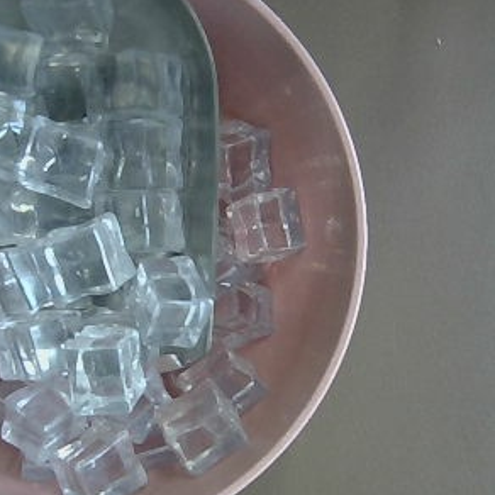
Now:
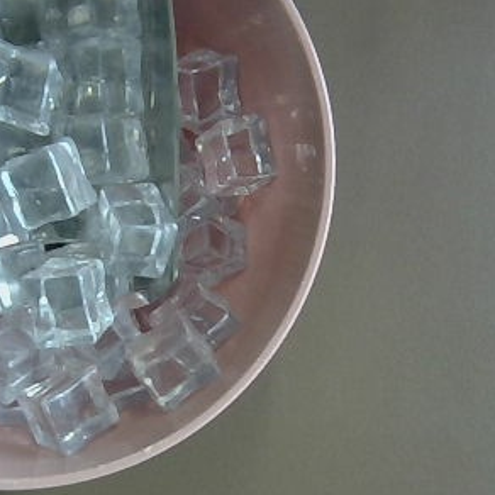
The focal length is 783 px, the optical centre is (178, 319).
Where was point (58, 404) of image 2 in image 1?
[90, 468]
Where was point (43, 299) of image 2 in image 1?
[79, 365]
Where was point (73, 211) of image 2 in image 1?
[114, 285]
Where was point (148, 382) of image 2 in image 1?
[176, 446]
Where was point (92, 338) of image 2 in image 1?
[127, 406]
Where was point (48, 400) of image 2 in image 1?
[81, 465]
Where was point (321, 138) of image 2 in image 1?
[352, 214]
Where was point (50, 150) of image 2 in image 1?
[94, 227]
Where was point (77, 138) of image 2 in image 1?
[118, 212]
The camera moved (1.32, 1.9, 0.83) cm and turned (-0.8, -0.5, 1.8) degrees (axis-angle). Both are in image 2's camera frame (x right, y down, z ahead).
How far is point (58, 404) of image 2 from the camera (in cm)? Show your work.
Match in image 1: (90, 468)
Lens distortion: small
Corrected for the turn = (90, 468) rotated by (0.8, 0.5, -1.8) degrees = (102, 459)
Disparity in y = 459 - 404 = 55 px
Pixels from centre = 459 - 319 = 140 px
Depth = (focal length * move down - pixels from centre * move ahead) / disparity = (783 * 1.9 - 140 * 0.83) / 55 = (1487.7 - 116.2) / 55 = 1371.5 / 55 = 24.9 cm
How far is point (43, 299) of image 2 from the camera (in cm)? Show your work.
Match in image 1: (79, 365)
Lens distortion: small
Corrected for the turn = (79, 365) rotated by (0.8, 0.5, -1.8) degrees = (87, 357)
Disparity in y = 357 - 299 = 58 px
Pixels from centre = 357 - 319 = 38 px
Depth = (focal length * move down - pixels from centre * move ahead) / disparity = (783 * 1.9 - 38 * 0.83) / 58 = (1487.7 - 31.54) / 58 = 1456.16 / 58 = 25.1 cm
